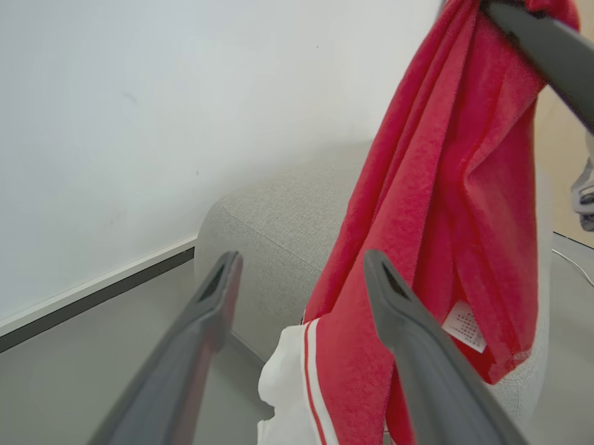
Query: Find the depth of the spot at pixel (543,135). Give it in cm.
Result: The depth of the spot at pixel (543,135) is 130.6 cm.
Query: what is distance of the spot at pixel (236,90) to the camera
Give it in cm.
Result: The spot at pixel (236,90) appears at a camera distance of 72.4 cm.
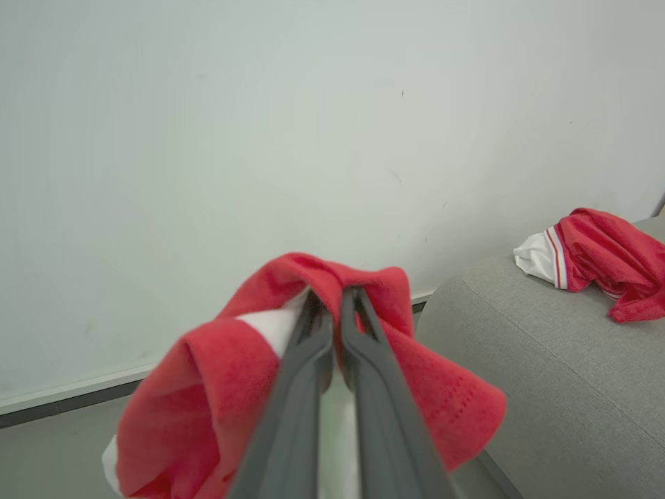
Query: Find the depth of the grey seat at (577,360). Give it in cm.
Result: The depth of the grey seat at (577,360) is 45.9 cm.
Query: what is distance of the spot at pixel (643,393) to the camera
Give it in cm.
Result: The spot at pixel (643,393) appears at a camera distance of 40.7 cm.
